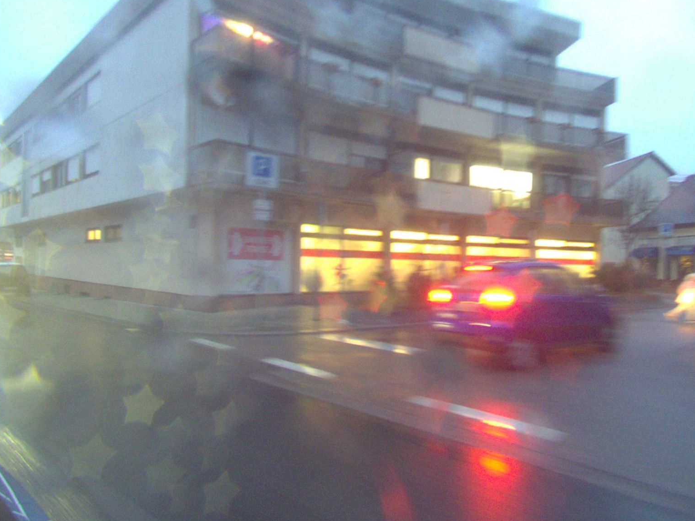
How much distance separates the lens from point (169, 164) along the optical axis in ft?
46.0

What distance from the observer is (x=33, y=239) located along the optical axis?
3091 centimetres

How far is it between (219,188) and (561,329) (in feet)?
32.6

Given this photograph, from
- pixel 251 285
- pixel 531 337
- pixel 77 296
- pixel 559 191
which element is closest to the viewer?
pixel 531 337

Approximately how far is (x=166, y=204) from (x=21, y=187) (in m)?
19.8

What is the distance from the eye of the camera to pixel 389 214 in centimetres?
1792

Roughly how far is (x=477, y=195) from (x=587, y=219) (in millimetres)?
6091

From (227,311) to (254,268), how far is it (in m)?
1.62

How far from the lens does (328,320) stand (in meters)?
12.6

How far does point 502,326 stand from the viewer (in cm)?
579

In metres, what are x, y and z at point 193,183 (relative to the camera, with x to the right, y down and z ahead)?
(-4.35, -2.14, 13.08)

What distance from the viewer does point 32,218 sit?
26.9 meters

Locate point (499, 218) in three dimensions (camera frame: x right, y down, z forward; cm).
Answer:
(622, -166, 1827)

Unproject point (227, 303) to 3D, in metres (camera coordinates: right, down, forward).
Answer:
(-3.73, 1.32, 14.34)

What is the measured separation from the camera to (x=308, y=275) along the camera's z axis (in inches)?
648

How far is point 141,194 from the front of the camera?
15.6 m

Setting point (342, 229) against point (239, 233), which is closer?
point (239, 233)

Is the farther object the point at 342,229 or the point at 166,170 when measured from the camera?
the point at 342,229

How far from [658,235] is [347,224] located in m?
22.3

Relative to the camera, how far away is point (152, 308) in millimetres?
16936

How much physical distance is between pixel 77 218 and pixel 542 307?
24.1 meters

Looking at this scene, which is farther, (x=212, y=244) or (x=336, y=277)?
(x=336, y=277)

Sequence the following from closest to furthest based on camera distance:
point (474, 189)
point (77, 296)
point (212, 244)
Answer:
point (212, 244) < point (474, 189) < point (77, 296)
